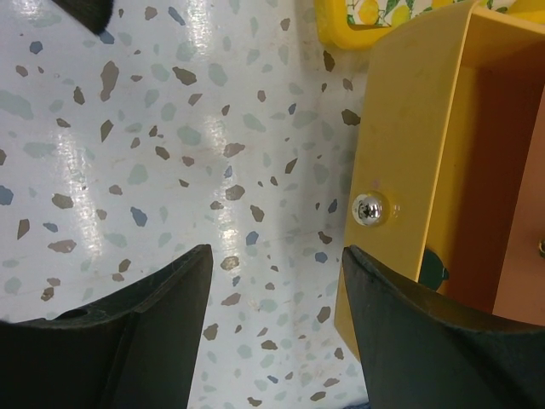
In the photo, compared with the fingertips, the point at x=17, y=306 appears lower.
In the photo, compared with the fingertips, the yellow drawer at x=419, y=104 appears higher.
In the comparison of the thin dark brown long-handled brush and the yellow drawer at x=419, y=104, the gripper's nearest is the yellow drawer.
